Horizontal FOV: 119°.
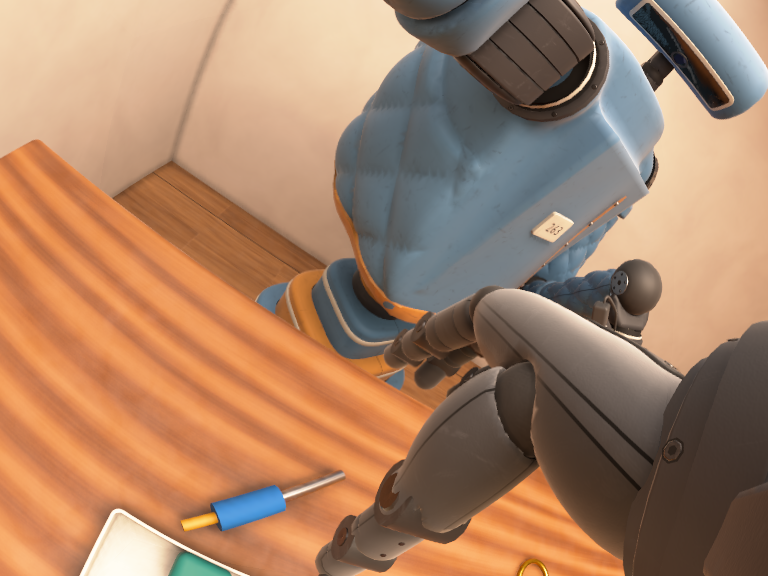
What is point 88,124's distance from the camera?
2.644 ft

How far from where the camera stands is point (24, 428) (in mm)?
184

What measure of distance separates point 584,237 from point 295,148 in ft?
3.742

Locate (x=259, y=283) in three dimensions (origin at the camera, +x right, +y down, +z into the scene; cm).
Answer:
(-49.4, -1.8, 141.1)

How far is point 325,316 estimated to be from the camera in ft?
2.327

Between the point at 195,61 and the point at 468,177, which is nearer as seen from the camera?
the point at 468,177

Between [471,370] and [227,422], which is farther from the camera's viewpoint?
[227,422]

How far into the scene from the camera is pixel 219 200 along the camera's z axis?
154.2 cm

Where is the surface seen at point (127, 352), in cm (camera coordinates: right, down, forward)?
(-24.0, 6.0, 28.4)

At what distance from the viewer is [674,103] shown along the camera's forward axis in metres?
0.904

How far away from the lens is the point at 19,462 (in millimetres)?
166

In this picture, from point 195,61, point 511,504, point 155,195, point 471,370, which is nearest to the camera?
point 471,370

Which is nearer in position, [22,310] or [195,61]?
[22,310]

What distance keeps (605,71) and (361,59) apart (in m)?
1.092

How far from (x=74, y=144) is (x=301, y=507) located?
1198 millimetres

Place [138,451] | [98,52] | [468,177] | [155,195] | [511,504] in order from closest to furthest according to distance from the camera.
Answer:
[138,451] → [468,177] → [511,504] → [98,52] → [155,195]

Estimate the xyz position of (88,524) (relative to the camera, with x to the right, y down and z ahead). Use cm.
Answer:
(-22.9, 18.3, 17.8)

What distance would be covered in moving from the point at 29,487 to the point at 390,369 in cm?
66.3

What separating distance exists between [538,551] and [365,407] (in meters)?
0.337

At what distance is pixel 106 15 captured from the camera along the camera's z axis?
0.576 meters

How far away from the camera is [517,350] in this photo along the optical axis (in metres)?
0.090

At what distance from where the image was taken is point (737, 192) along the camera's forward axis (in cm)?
98.9

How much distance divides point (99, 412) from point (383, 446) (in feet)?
0.964
